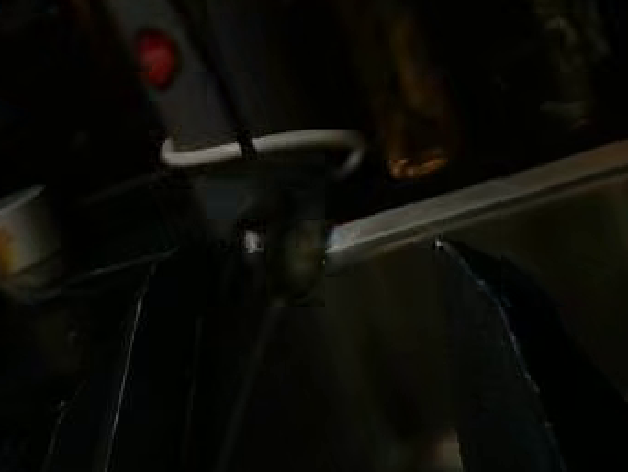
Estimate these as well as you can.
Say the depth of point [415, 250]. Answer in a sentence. It's about 0.548 m away.
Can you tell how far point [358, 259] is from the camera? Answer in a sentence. That's 0.552 m.
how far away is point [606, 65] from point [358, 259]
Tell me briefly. Approximately 0.237 m.
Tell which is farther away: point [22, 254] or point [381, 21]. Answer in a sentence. My answer is point [22, 254].
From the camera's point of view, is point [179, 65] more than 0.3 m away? Yes
